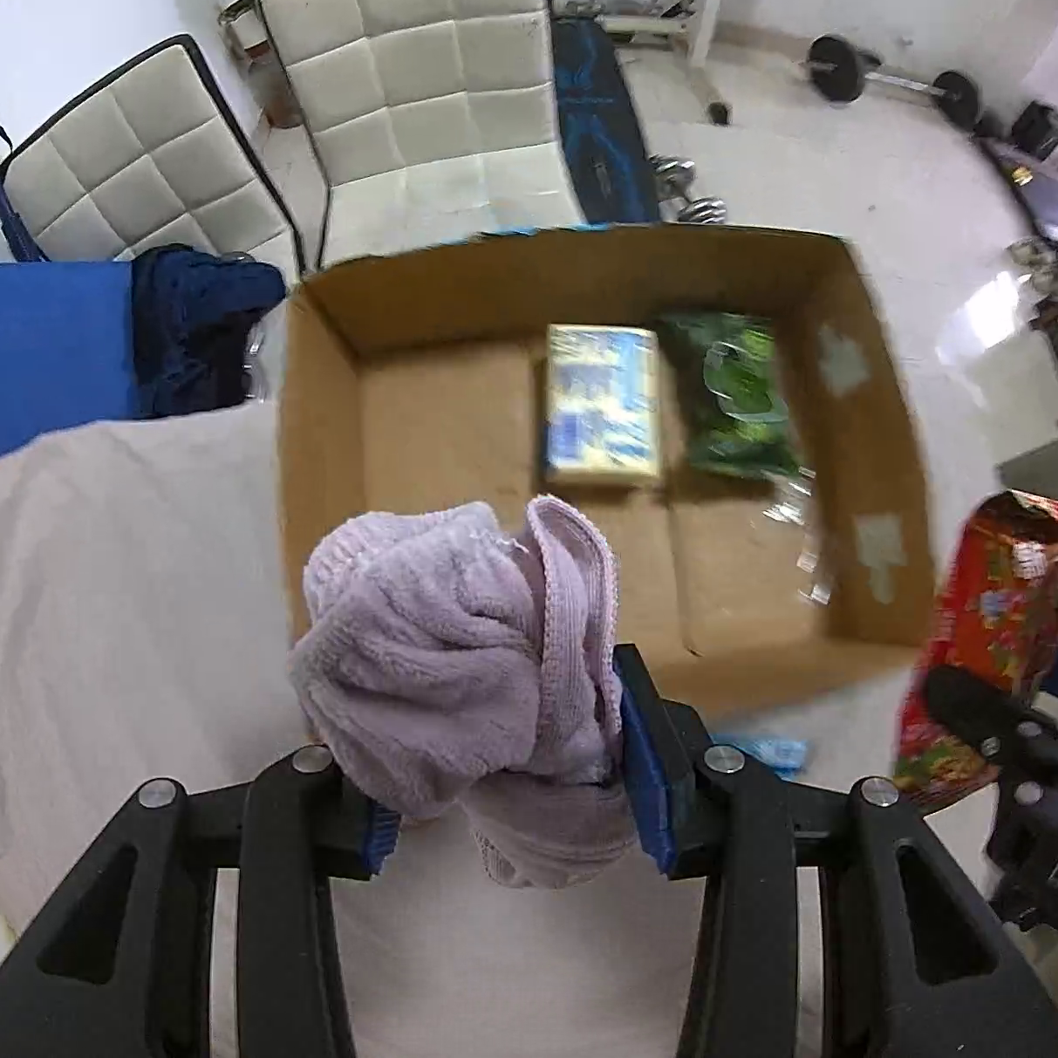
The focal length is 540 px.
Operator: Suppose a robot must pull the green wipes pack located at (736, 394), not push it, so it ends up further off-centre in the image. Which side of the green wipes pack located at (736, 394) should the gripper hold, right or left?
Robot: Right.
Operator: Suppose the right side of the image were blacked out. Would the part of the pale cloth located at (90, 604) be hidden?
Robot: No.
